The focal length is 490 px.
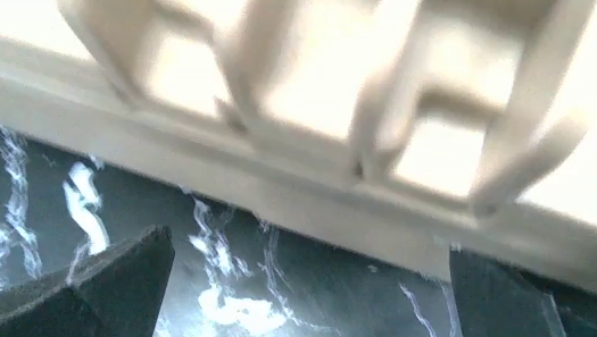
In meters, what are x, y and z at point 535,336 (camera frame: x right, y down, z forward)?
(0.042, 0.030, 0.084)

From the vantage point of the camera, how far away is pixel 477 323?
118 millimetres

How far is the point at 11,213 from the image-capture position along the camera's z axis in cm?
25.1

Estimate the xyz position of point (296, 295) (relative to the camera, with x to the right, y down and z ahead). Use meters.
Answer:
(-0.001, 0.061, 0.237)

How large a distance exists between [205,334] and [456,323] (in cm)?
12.0

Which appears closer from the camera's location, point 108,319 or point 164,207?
point 108,319

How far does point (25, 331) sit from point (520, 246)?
8.2cm

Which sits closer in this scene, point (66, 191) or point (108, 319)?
point (108, 319)

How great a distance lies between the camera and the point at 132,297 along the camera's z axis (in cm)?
12.1

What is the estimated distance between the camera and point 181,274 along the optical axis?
0.24 m

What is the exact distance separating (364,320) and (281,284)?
4.3cm

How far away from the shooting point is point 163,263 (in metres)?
0.14

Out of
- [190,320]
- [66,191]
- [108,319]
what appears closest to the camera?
[108,319]

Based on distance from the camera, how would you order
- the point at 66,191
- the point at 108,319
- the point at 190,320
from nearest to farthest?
the point at 108,319, the point at 190,320, the point at 66,191

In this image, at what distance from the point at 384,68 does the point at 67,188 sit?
0.780 feet

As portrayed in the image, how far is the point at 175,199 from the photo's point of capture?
25.3 cm

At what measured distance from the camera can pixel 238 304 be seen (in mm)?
235

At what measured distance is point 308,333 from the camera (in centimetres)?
23.1

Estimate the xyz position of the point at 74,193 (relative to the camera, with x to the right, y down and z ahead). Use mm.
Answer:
(-112, 13, 255)

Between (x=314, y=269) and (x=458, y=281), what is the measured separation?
115mm

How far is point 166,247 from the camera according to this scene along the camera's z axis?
14.8cm
